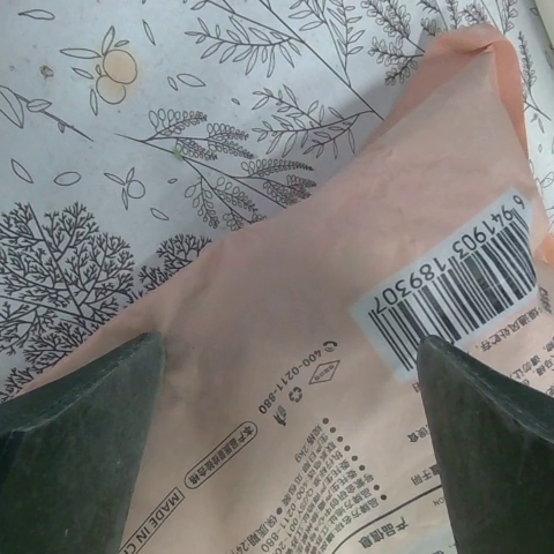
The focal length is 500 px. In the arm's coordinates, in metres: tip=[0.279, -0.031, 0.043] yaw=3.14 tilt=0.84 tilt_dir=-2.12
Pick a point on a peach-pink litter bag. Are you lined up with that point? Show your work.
Peach-pink litter bag: pixel (287, 468)
Going straight down, the gripper lands at: (276, 336)
Offset right in the picture ≈ -0.001 m
Offset up in the picture ≈ -0.041 m
Picture right, in the arm's axes = (cos(yaw), sin(yaw)) = (cos(3.14), sin(3.14)) = (-1.000, 0.002)
Picture up, in the arm's axes = (-sin(yaw), cos(yaw)) = (-0.002, -1.000)
Move = offset right × picture right + offset up × picture up = -0.001 × (-1.000, 0.002) + (-0.041) × (-0.002, -1.000) = (0.001, 0.041) m
Target = tip + move = (0.279, -0.031) + (0.001, 0.041) = (0.280, 0.010) m
Distance to move = √(0.001² + 0.041²) = 0.041 m
Lined up (within 0.02 m)? 0.041 ≥ 0.02, so no
